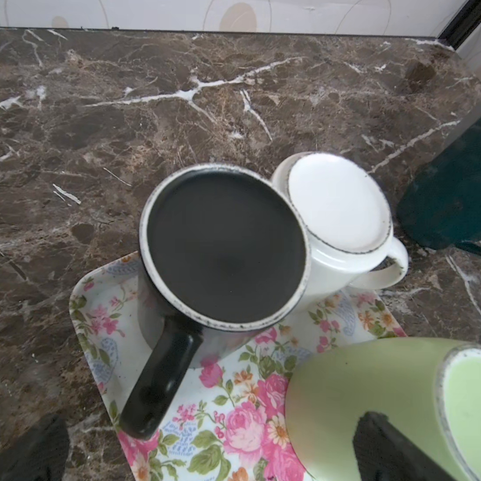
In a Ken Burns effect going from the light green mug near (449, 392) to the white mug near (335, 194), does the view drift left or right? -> left
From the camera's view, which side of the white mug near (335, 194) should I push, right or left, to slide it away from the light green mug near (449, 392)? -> right
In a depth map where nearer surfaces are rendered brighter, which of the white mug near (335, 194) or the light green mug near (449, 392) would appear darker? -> the white mug
